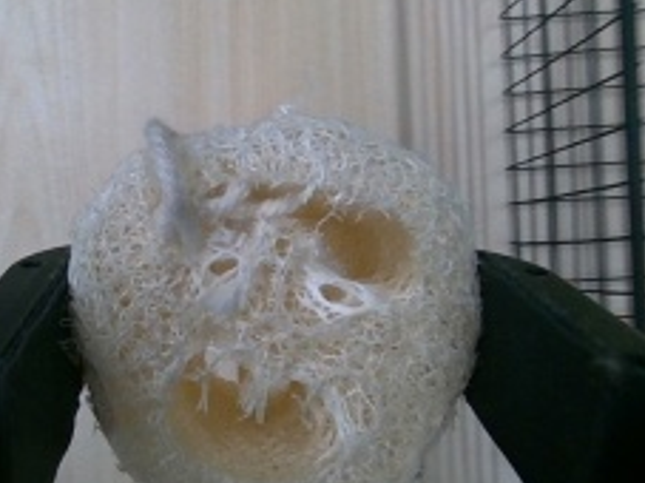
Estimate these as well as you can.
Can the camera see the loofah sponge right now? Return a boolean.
True

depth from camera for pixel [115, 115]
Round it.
22cm

